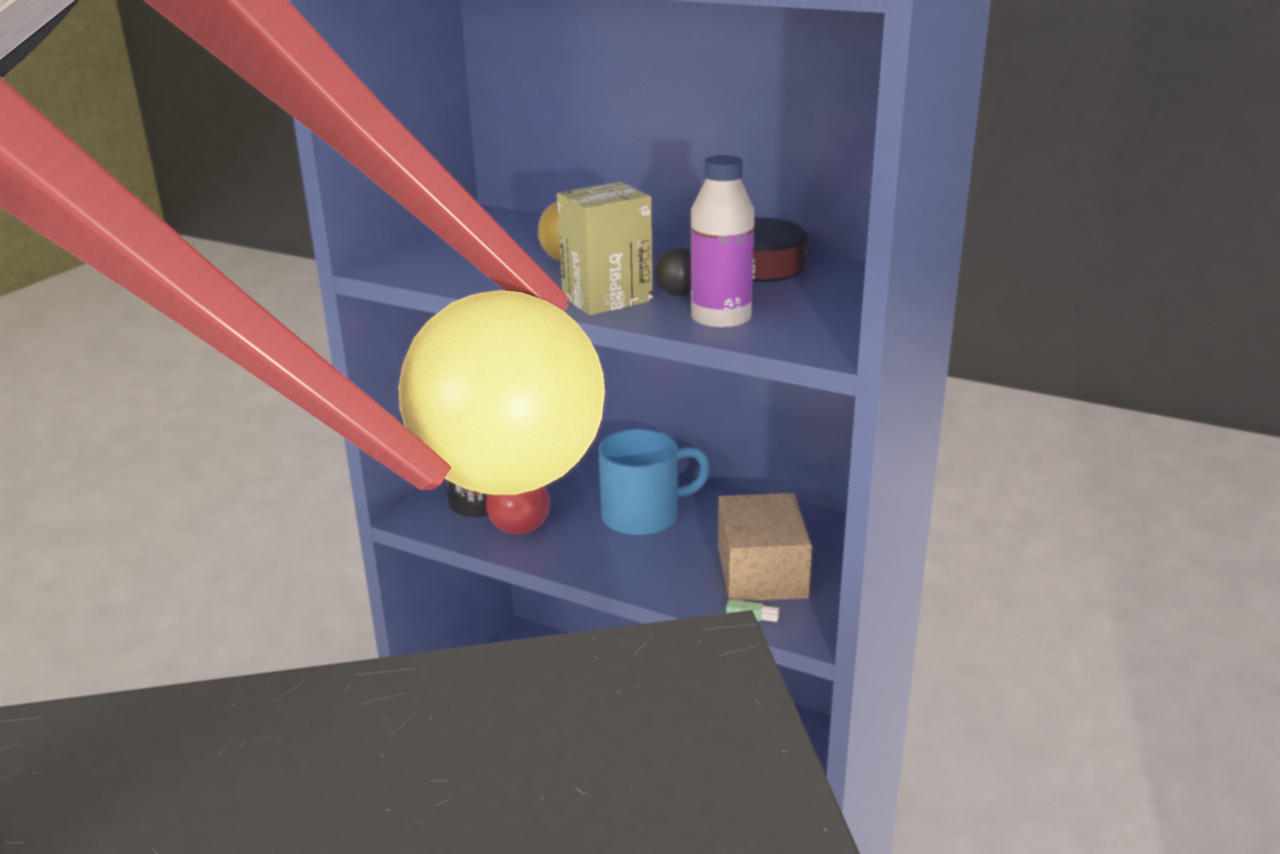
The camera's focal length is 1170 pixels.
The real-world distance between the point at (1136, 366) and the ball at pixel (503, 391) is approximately 2.63 m.
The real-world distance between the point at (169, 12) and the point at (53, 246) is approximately 3.71 m.
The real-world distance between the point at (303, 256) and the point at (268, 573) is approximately 1.73 m.
